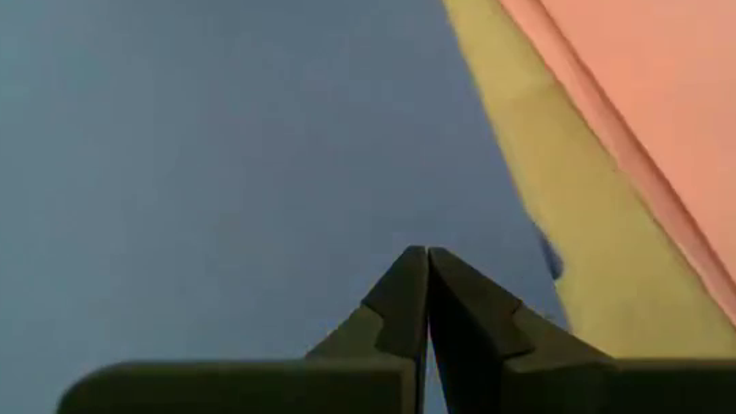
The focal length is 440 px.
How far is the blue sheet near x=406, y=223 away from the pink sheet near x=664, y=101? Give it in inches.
I'd say 3.5 inches.
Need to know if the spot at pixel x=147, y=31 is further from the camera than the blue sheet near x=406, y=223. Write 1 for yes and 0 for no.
1
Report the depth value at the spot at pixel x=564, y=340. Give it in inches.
2.4 inches or so.
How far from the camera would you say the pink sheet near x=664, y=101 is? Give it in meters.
Around 0.128 meters.
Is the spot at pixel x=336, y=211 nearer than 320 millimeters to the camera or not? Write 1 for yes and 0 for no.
1
